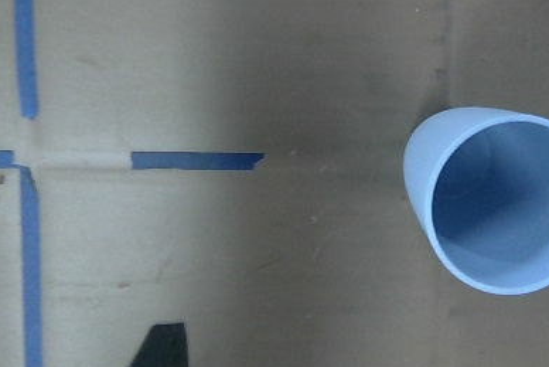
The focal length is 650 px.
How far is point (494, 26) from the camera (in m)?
0.373
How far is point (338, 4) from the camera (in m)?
0.365
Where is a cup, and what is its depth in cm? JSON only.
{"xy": [501, 182], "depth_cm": 36.8}
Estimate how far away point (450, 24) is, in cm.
37.1
